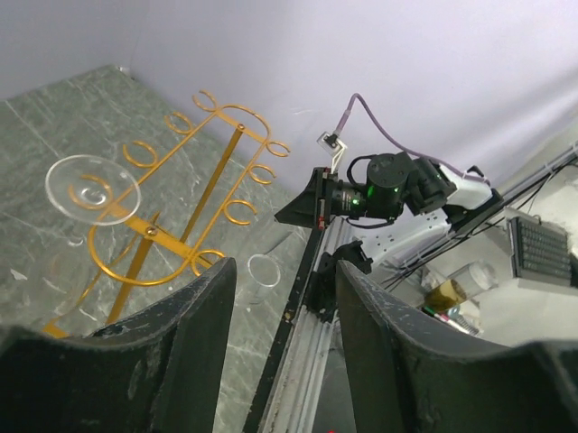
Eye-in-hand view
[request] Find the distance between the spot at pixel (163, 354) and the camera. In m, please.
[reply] 0.06
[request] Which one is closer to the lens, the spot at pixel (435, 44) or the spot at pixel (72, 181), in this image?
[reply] spot at pixel (72, 181)
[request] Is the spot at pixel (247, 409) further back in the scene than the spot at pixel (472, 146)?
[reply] no
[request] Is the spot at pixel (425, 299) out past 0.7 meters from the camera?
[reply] yes
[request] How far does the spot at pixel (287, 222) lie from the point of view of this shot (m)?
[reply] 0.61
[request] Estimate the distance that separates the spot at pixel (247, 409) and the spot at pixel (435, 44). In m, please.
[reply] 0.83
